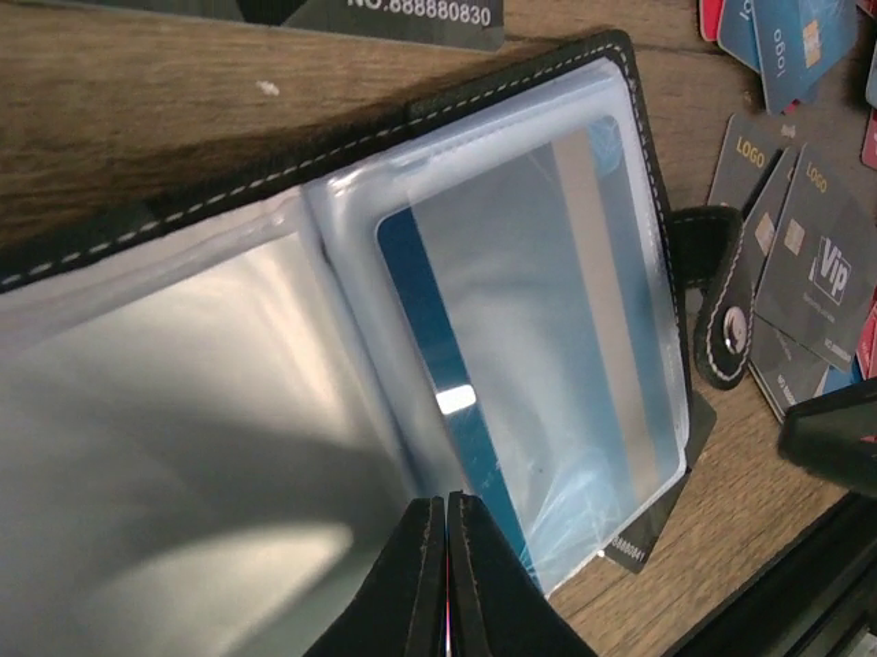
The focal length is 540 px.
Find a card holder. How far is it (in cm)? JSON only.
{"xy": [428, 301], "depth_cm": 8.3}
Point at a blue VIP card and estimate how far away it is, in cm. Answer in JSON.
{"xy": [802, 34], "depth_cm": 14.6}
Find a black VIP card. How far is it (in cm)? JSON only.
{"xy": [820, 273], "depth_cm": 18.1}
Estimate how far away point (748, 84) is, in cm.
14.2
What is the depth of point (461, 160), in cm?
8.2
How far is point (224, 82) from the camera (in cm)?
7.3
